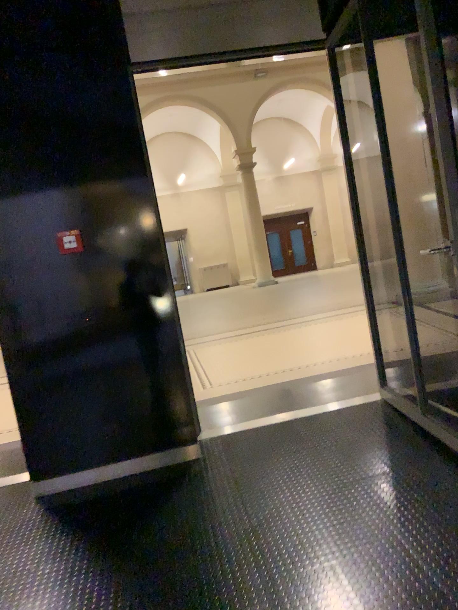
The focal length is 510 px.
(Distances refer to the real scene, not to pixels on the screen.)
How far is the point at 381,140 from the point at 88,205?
5.68 ft

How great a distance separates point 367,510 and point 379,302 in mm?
1698

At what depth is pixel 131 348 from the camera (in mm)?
3074

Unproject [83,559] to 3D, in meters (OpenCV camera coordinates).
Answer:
(-0.66, 1.20, 2.32)

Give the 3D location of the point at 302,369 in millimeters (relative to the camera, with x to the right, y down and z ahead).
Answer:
(719, 681, 4863)

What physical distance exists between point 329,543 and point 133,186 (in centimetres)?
216

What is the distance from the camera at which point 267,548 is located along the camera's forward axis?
7.15 ft

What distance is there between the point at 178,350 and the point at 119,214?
2.96 ft

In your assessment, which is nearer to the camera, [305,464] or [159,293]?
[305,464]

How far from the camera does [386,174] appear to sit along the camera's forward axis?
288 cm

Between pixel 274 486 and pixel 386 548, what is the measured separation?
2.45 ft

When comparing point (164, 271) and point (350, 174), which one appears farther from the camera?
point (350, 174)

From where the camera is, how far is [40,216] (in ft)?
9.77

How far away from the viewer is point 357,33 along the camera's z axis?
2.87 meters

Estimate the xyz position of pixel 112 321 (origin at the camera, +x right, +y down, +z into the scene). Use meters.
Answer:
(-0.70, 0.14, 3.06)

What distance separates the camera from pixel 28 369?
3.04 meters

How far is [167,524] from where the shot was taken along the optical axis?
2504 mm

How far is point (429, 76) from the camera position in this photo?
2178 millimetres

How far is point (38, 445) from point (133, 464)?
1.91 feet

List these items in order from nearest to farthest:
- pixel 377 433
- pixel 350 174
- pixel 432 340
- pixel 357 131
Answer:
pixel 432 340
pixel 377 433
pixel 350 174
pixel 357 131

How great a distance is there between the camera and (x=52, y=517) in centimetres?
276

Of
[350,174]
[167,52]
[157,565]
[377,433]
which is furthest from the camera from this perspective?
[350,174]

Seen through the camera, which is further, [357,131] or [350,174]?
[357,131]
